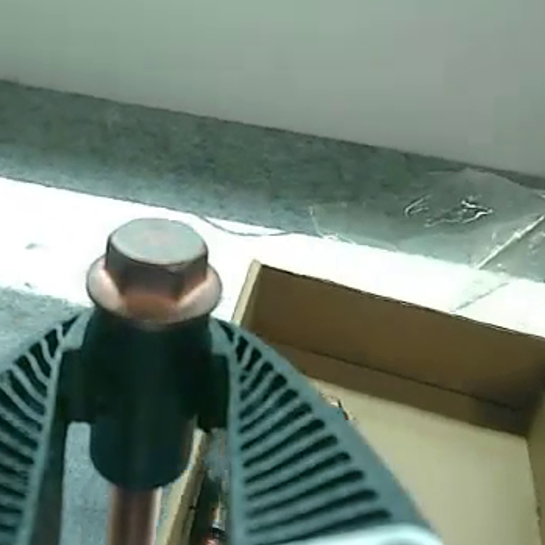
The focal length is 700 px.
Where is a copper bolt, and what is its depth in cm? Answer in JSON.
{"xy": [153, 280], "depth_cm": 9.9}
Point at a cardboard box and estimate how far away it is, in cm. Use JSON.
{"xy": [475, 409], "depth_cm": 34.0}
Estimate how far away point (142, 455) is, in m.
0.113
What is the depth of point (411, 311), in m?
0.326
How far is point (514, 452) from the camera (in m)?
0.323
